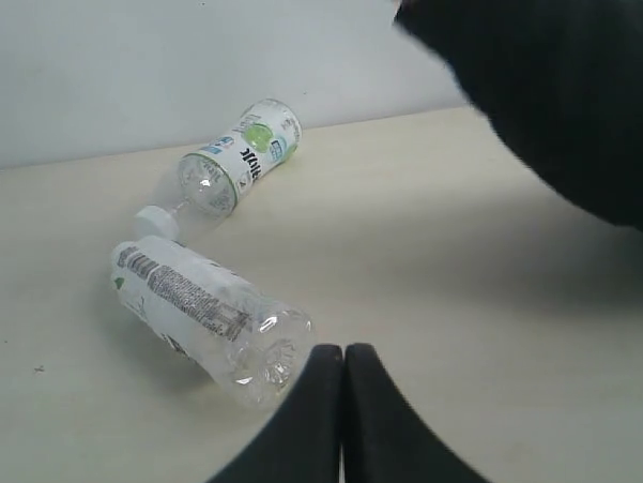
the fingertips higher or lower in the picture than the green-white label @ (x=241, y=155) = lower
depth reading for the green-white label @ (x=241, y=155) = 52.4 cm
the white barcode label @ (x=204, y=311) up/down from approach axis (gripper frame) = 8.0 cm down
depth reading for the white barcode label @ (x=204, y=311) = 31.5 cm
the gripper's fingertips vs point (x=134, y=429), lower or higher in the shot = higher
